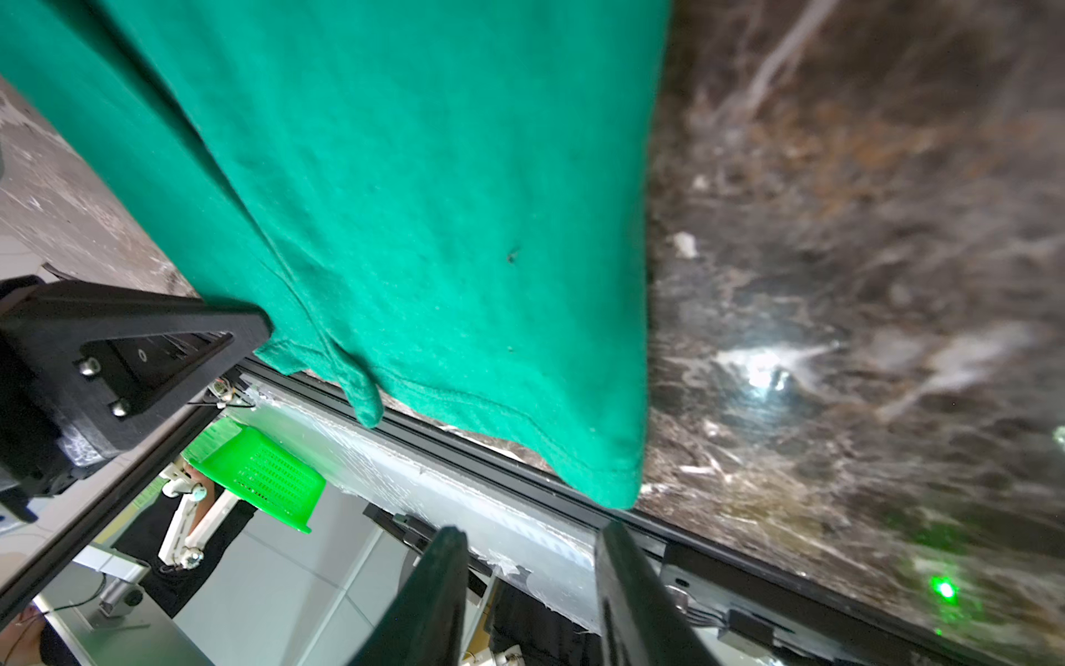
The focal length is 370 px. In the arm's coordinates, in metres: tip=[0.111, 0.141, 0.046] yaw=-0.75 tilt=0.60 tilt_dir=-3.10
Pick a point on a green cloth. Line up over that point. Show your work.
Green cloth: pixel (379, 167)
Going straight down, the gripper lands at: (577, 435)
Offset right in the picture ≈ -0.049 m
Offset up in the picture ≈ 0.068 m
Picture right, in the arm's axes = (cos(yaw), sin(yaw)) = (cos(-0.75), sin(-0.75)) = (0.732, -0.682)
Picture up, in the arm's axes = (-sin(yaw), cos(yaw)) = (0.682, 0.732)
Move = offset right × picture right + offset up × picture up = -0.049 × (0.732, -0.682) + 0.068 × (0.682, 0.732) = (0.011, 0.083) m
Target = tip + move = (0.111, 0.141) + (0.011, 0.083) = (0.122, 0.224) m
Length of the move = √(0.011² + 0.083²) = 0.084 m
Lined up already (within 0.02 m)? 0.084 ≥ 0.02, so no
